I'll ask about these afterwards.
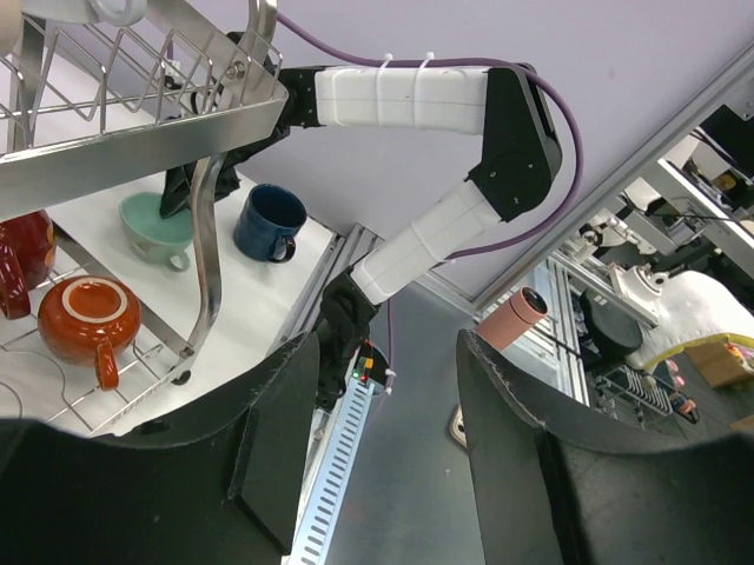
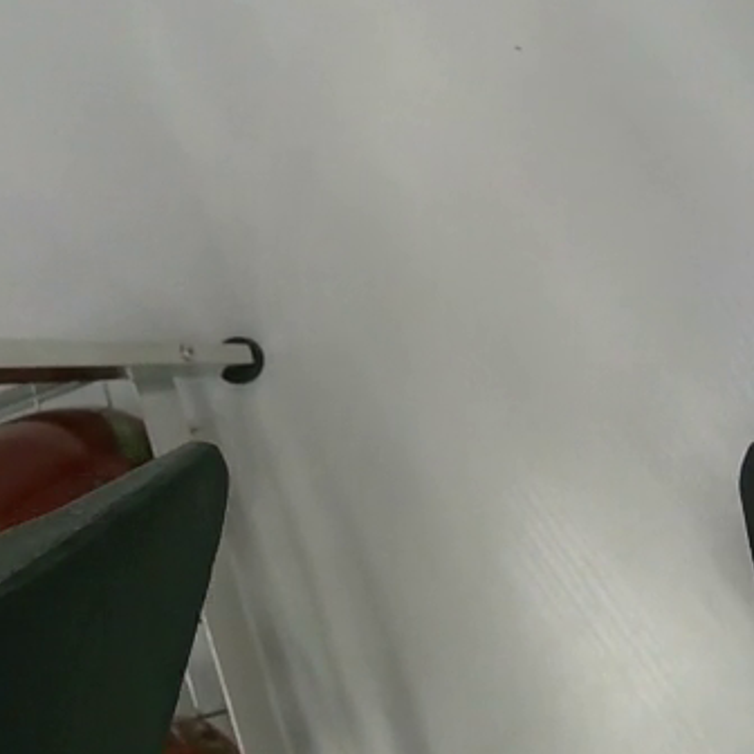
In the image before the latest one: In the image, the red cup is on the left.
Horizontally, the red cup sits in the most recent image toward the left.
